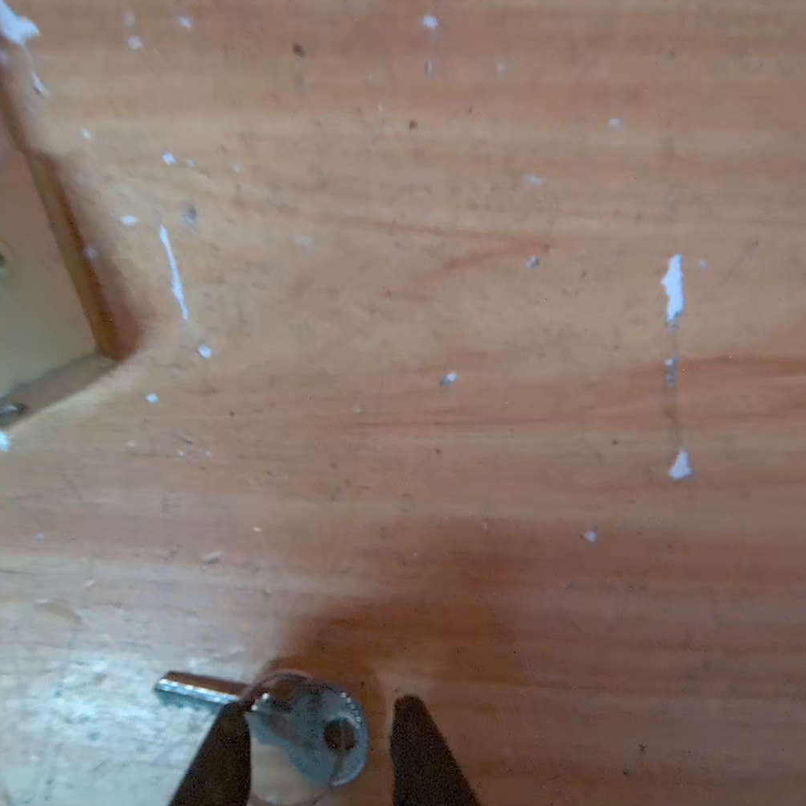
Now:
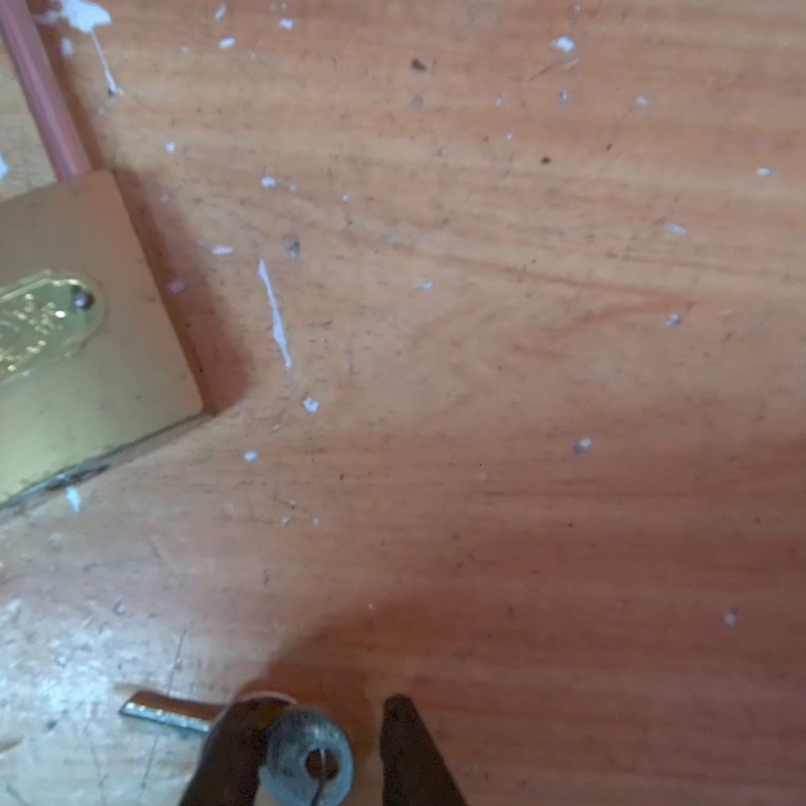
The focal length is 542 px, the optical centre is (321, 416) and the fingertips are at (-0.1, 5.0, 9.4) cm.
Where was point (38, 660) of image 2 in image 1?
out of view
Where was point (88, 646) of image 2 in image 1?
[13, 569]
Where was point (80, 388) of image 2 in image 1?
out of view
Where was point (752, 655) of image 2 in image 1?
[612, 570]
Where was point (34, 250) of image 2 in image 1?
out of view
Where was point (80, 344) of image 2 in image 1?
out of view
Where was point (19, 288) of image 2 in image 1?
out of view
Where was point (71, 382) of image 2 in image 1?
out of view
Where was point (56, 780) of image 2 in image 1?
out of view
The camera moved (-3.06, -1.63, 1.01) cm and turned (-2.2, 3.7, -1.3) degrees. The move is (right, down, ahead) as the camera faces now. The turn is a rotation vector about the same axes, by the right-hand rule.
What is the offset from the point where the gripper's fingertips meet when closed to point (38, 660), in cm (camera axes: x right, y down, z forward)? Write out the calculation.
In image 1: out of view, so can't triangulate
Estimated depth: about 10.5 cm
Right of the camera: about -5.5 cm
Down from the camera: about 4.4 cm
Offset = (right, down, depth) - fingertips = (-5.5, 4.4, 10.5) - (-0.1, 5.0, 9.4) = (-5.4, -0.6, 1.1) cm
If I closed now, would that point be between the fingertips? no
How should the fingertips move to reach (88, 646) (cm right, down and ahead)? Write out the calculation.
In image 1: (13, 569)
Lens distortion: small
Without the rotation = (13, 569) rotated by (2.2, -3.7, 1.3) degrees = (-35, 545)
Disparity in x = -35 - 88 = -123 px
Pixels from centre = -35 - 321 = -356 px
Depth = (focal length * move right - pixels from centre * move ahead) / disparity = (542 * (-3.06) - (-356) * 1.01) / (-123) = (-1658.52 - (-359.56)) / (-123) = -1298.96 / (-123) = 10.6 cm
Right of the camera: about -4.6 cm
Down from the camera: about 4.2 cm
Offset = (right, down, depth) - fingertips = (-4.6, 4.2, 10.6) - (-0.1, 5.0, 9.4) = (-4.5, -0.8, 1.2) cm
If I closed now, would that point be between the fingertips? maybe
